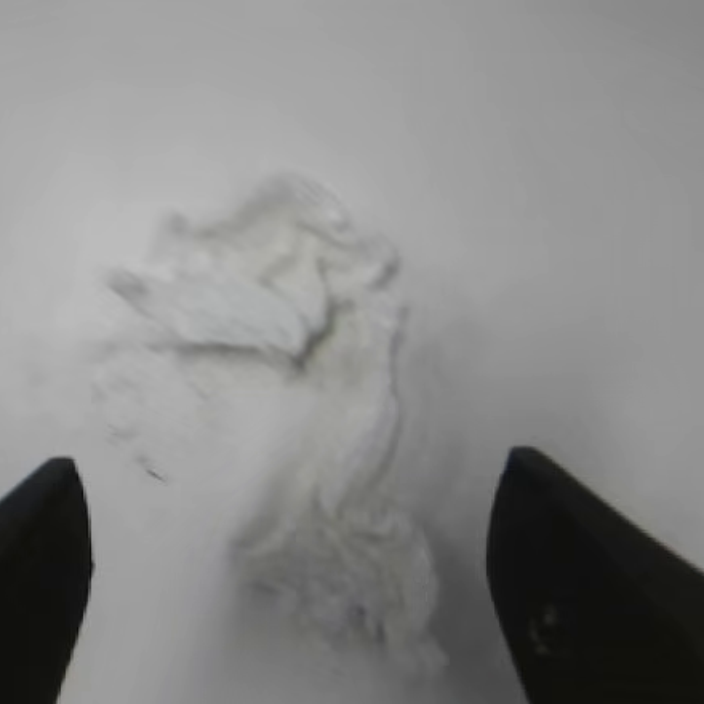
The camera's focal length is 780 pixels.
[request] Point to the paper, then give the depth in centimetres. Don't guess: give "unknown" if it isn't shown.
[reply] (303, 415), 24 cm
